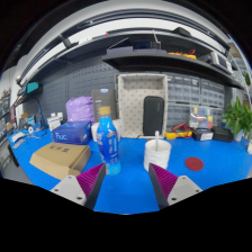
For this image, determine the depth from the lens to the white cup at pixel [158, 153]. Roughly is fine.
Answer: 26 cm
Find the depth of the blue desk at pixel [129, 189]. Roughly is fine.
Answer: 24 cm
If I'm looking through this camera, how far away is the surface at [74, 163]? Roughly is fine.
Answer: 28 cm
